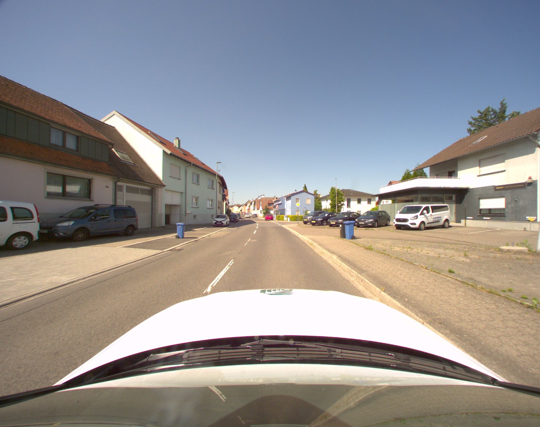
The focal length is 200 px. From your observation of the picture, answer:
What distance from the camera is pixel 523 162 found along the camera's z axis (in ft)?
46.9

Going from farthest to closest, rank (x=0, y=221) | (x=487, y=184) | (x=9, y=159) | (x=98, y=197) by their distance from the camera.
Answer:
(x=487, y=184)
(x=98, y=197)
(x=9, y=159)
(x=0, y=221)

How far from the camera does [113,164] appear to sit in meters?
14.7

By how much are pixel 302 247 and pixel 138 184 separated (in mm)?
14530

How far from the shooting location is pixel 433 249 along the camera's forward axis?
7.06 m

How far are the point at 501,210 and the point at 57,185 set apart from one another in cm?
3063

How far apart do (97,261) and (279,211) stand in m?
49.8

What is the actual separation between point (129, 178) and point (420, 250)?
706 inches

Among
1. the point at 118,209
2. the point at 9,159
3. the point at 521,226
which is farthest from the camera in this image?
the point at 521,226

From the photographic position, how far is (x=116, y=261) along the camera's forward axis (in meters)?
6.52

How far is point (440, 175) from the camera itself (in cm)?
2328

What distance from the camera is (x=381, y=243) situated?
343 inches

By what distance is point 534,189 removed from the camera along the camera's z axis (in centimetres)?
1364

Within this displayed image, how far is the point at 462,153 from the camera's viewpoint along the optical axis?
18.3m

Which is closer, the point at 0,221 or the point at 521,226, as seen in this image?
the point at 0,221

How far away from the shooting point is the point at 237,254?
25.2ft

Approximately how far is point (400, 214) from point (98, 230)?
66.4ft

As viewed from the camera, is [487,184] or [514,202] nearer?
[514,202]

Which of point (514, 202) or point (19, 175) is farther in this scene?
point (514, 202)

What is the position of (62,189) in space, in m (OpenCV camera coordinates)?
(-11.71, -1.27, 11.20)

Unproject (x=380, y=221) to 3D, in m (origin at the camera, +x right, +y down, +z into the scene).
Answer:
(9.53, 0.80, 18.02)

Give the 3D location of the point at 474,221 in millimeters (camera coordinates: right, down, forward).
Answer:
(17689, 788, 17811)

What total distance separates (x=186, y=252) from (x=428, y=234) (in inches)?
528
